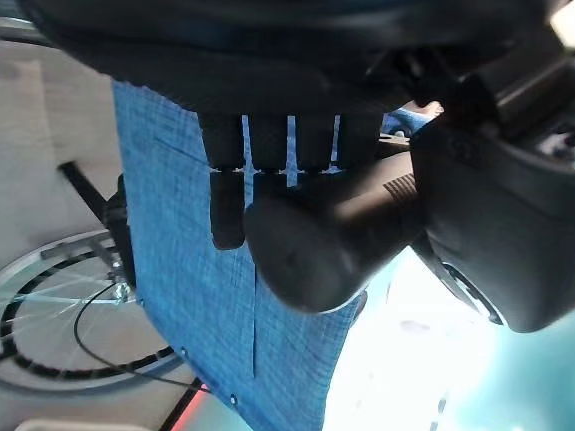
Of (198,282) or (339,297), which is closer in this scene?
(339,297)

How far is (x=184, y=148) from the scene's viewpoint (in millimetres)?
311

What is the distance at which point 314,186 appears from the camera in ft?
0.361

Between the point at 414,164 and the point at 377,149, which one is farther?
the point at 377,149

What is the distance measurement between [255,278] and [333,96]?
27.2cm

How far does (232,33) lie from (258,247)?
0.265ft

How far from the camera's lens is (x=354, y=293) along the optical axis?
0.328 ft

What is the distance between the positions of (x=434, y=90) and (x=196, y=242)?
33.1 cm

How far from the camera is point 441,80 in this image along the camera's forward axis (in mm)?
59

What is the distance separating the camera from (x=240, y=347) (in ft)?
1.201

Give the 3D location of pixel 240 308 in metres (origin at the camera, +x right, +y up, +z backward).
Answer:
(-0.054, -0.107, -0.350)

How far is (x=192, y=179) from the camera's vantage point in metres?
0.316

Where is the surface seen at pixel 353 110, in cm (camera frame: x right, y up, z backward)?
(1.7, 2.6, -7.5)

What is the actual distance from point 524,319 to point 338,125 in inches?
3.57

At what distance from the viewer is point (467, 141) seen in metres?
0.059

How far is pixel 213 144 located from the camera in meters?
0.129

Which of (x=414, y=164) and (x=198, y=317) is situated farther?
(x=198, y=317)

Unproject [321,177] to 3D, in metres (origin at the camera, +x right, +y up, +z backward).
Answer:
(0.013, 0.015, -0.117)

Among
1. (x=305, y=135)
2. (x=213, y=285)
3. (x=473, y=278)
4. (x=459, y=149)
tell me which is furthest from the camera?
(x=213, y=285)

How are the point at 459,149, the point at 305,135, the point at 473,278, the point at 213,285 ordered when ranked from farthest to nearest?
the point at 213,285, the point at 305,135, the point at 473,278, the point at 459,149

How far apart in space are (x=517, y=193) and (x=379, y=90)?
37 millimetres

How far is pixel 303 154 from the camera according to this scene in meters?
0.128

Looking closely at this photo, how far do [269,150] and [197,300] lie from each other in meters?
0.336
